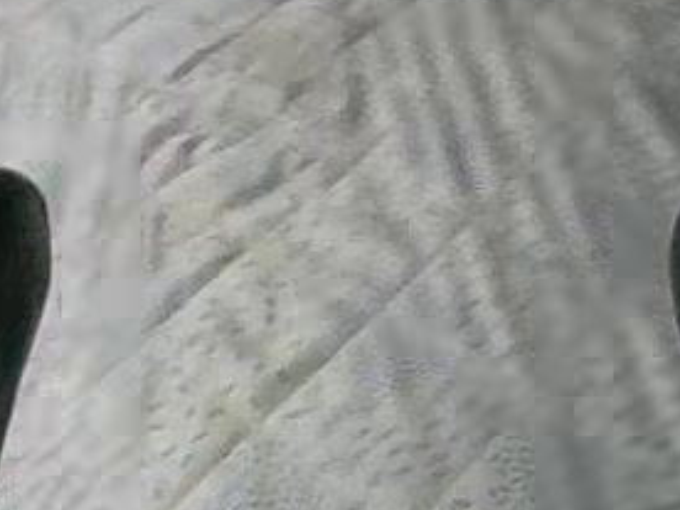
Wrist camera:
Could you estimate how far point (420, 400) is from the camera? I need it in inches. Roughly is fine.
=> 21 in.
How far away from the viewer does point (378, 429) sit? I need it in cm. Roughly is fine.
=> 51 cm.
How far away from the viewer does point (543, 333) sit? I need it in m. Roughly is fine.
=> 0.54 m.
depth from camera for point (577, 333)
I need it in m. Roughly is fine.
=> 0.54 m.
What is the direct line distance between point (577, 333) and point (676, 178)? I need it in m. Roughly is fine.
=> 0.14 m.
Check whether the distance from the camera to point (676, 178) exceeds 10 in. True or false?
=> True.
